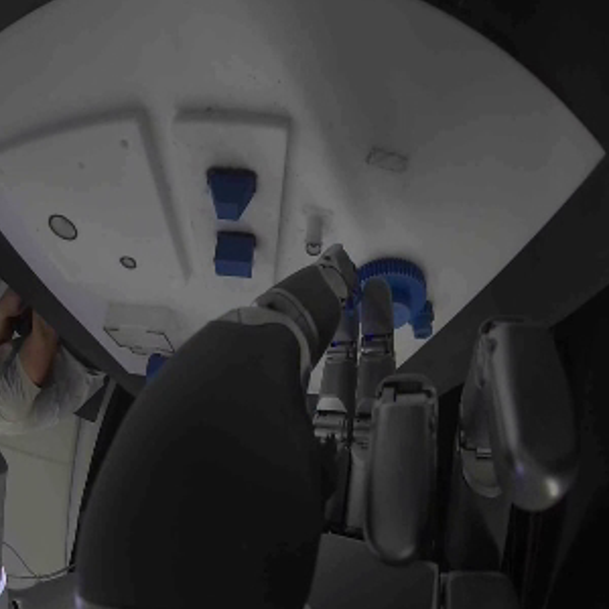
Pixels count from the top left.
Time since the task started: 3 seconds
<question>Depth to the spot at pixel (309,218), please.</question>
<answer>around 16.3 centimetres</answer>
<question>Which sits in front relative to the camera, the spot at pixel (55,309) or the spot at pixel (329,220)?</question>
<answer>the spot at pixel (329,220)</answer>
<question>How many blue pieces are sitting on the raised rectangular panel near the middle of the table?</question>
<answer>Two</answer>
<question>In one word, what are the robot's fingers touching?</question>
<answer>Gear</answer>
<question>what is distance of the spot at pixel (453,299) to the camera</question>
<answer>around 21.1 centimetres</answer>
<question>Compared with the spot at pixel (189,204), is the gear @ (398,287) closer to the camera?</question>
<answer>no</answer>
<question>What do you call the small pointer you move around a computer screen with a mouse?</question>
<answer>The cursor</answer>
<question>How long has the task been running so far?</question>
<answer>3 seconds</answer>
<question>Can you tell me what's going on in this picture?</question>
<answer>A dark robotic hand reaches over a pale table, with its fingers at a blue toothed gear and some blue blocks nearby.</answer>
